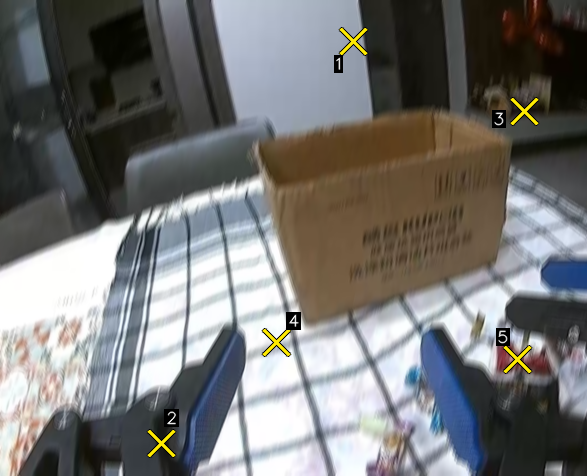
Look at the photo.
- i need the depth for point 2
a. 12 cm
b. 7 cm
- b.
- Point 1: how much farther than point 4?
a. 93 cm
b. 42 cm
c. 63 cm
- a.
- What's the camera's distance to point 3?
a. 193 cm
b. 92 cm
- a.
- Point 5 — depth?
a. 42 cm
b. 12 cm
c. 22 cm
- c.
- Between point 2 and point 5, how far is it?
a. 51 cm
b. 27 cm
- b.
